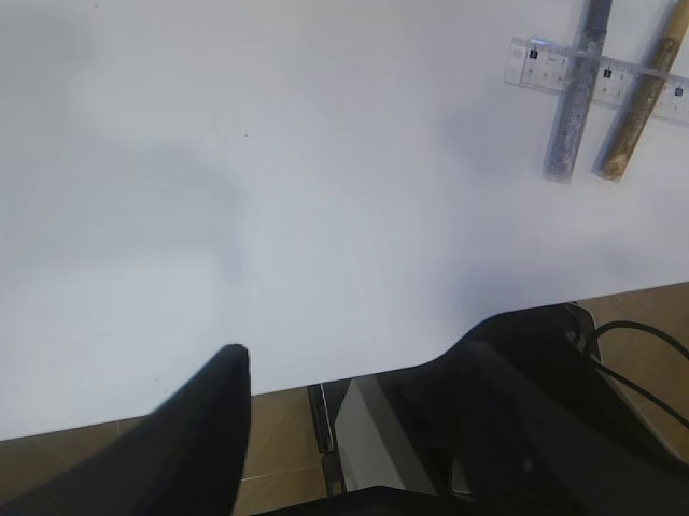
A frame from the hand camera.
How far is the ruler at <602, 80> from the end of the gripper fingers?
305 mm
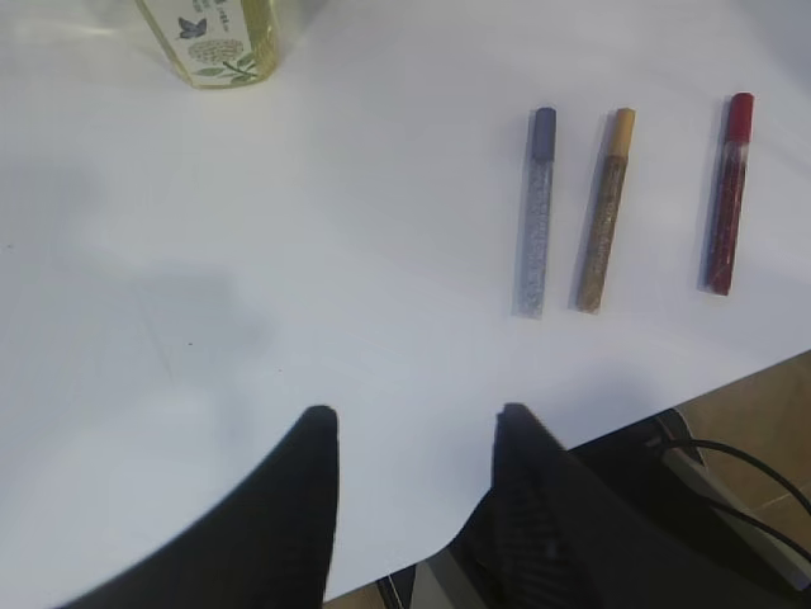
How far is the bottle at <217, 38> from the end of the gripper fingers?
274 mm
